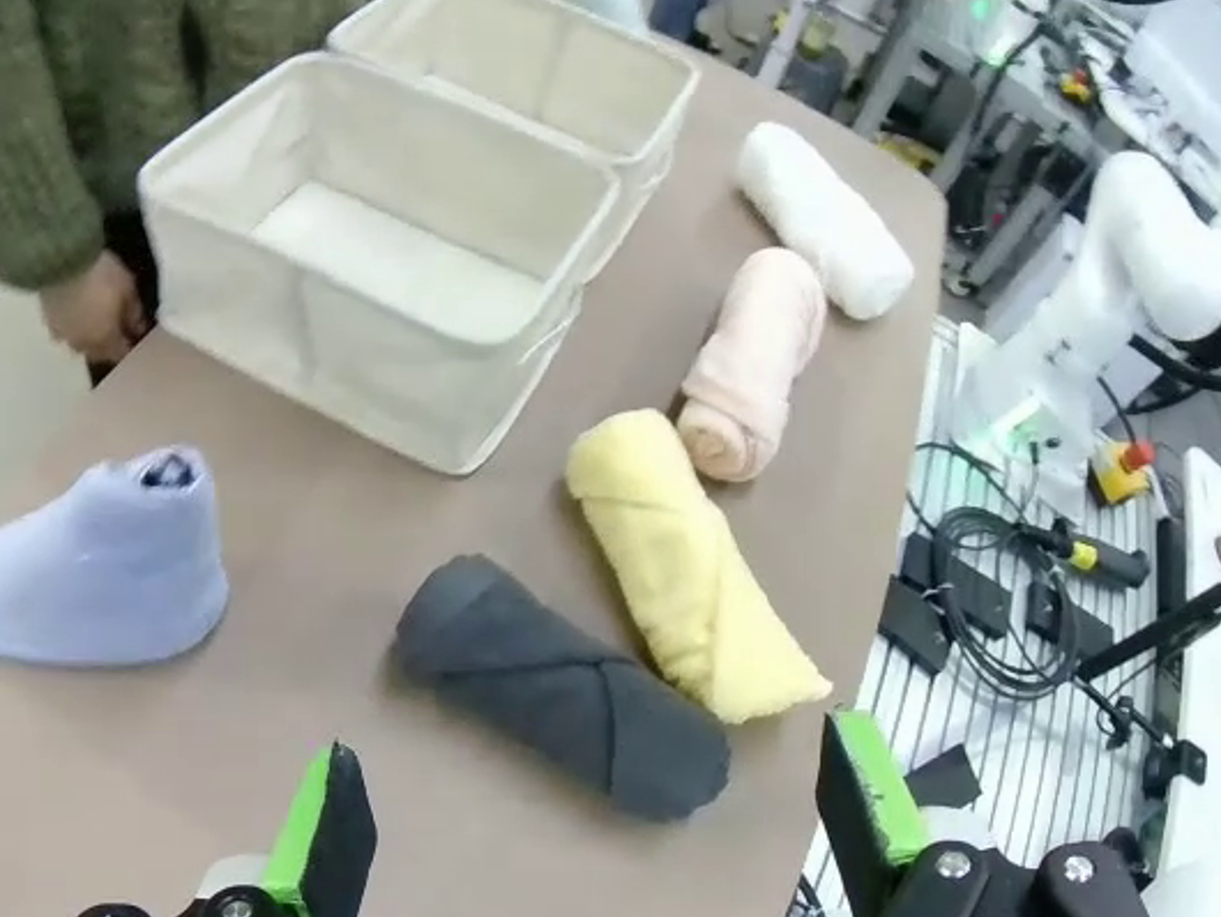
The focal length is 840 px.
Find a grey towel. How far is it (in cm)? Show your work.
Position in the image: (475, 639)
Endpoints: (414, 595), (715, 796)
Size in the image = sqrt((715 - 414)^2 + (796 - 595)^2) = 362 px
True size ≈ 20.8 cm
Distance from the camera = focal length * true size / size in the image = 840 * 20.8 / 362 = 48.3 cm
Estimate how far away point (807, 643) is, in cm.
58.4
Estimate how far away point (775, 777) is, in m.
0.530
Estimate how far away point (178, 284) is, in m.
0.541
